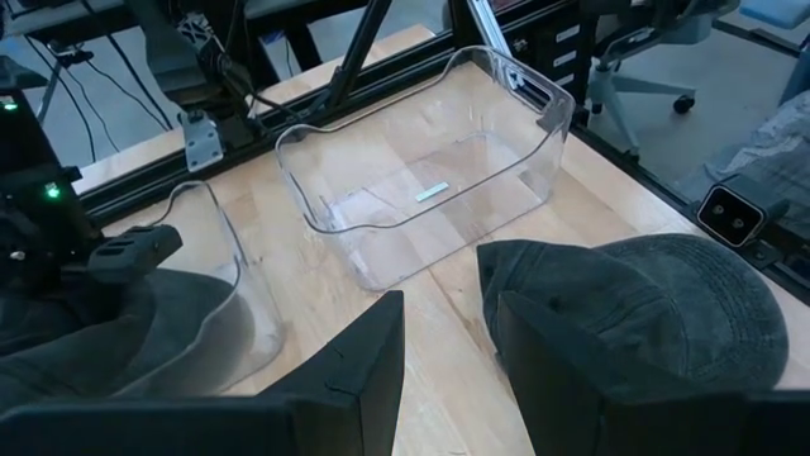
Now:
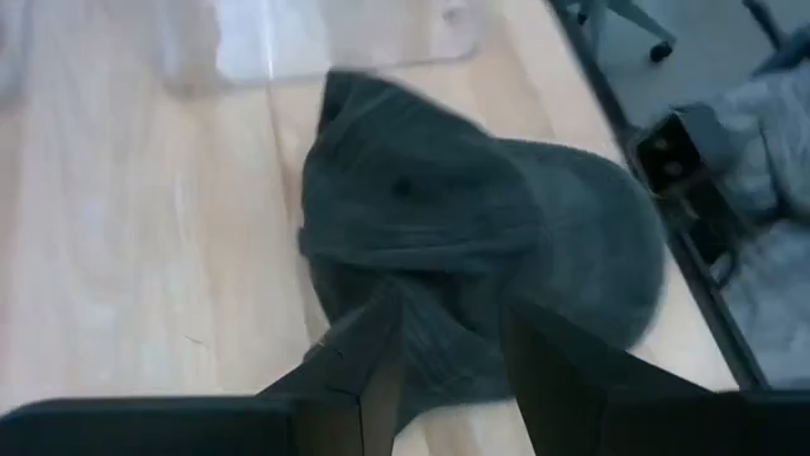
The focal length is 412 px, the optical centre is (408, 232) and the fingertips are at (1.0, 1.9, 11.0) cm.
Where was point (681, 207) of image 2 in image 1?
[761, 244]
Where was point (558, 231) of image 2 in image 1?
[676, 297]
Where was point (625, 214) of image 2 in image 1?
[719, 269]
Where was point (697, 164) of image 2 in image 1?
[758, 216]
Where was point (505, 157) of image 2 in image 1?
[616, 261]
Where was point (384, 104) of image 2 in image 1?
[524, 254]
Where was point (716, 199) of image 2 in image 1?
[786, 234]
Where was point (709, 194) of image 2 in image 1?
[778, 232]
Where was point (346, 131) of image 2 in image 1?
[507, 280]
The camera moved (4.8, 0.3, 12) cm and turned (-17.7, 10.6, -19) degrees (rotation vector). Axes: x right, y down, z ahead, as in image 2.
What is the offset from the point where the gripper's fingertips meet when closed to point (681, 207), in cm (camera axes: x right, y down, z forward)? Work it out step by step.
Match in image 1: (761, 244)
Lens distortion: small
With the camera's turn undone = (761, 244) rotated by (17.7, -10.6, 19) degrees = (646, 213)
Disparity in x = 646 - 681 = -35 px
Pixels from centre = 646 - 408 = 238 px
Depth = (focal length · move right - pixels from centre · move ahead) / disparity = (412 · 4.8 - 238 · 12) / (-35) = (1977.6 - 2856) / (-35) = -878.4 / (-35) = 25.1 cm
Right of the camera ≈ 16.9 cm
Down from the camera ≈ -1.6 cm
Offset = (right, down, depth) - fingertips = (16.9, -1.6, 25.1) - (1.0, 1.9, 11.0) = (15.9, -3.5, 14.1) cm
Between the fingers? no
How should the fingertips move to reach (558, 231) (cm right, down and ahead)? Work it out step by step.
Match in image 1: (676, 297)
Lens distortion: small
With the camera's turn undone = (676, 297) rotated by (17.7, -10.6, 19) degrees = (562, 233)
Disparity in x = 562 - 558 = 4 px, too small to triangulate
Estimated depth ≈ 20.7 cm
Right of the camera = (x - centre x) · depth / focal length = (558 - 408) · 20.7 / 412 = 7.5 cm
Down from the camera = (y - centre y) · depth / focal length = (231 - 232) · 20.7 / 412 = -0.1 cm
Offset = (right, down, depth) - fingertips = (7.5, -0.1, 20.7) - (1.0, 1.9, 11.0) = (6.5, -2.0, 9.7) cm
Between the fingers? no
